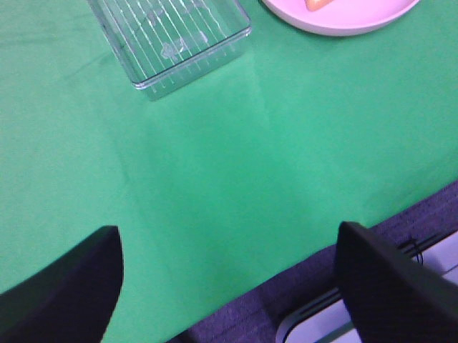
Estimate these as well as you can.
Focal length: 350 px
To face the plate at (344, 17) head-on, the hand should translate 0.136 m right and 0.076 m up.
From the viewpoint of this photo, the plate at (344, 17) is 0.399 m away.
